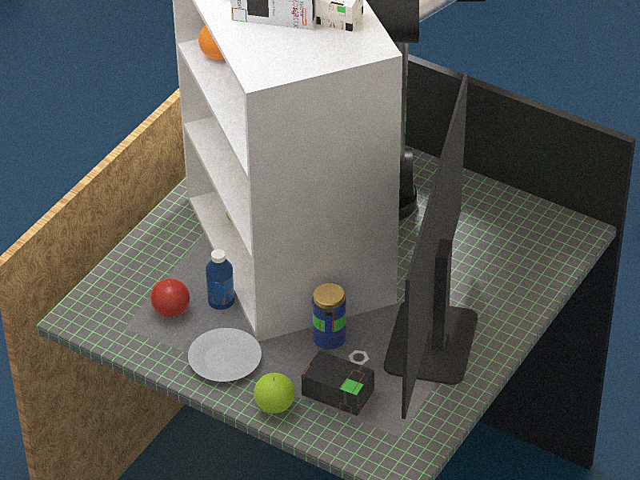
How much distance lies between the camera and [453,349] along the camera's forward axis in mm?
4105

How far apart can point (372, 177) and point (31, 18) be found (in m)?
2.703

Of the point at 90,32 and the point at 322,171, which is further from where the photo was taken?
the point at 90,32

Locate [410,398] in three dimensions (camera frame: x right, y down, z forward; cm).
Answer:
(18.0, 31.5, 388.1)

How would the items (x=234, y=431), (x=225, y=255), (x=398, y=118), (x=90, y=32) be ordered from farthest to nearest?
(x=90, y=32) > (x=234, y=431) > (x=225, y=255) > (x=398, y=118)

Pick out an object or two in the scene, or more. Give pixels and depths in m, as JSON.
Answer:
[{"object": "bottle", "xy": [219, 281], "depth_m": 4.151}, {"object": "box", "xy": [338, 382], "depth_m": 3.970}]

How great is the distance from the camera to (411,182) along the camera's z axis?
4344 mm

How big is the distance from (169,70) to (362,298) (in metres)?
2.173

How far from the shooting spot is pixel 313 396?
13.163ft

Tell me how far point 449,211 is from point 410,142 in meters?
0.560

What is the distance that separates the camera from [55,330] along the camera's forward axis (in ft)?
13.683

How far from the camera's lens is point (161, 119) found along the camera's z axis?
4.471 metres

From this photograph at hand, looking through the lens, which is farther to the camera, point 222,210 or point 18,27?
point 18,27

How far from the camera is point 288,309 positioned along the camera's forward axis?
410.8 centimetres

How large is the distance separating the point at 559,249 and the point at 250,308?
2.319 feet

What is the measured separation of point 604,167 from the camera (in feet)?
14.098

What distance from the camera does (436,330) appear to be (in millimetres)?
4062

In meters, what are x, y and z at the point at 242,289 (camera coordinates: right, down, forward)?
(-0.167, 0.107, 4.237)
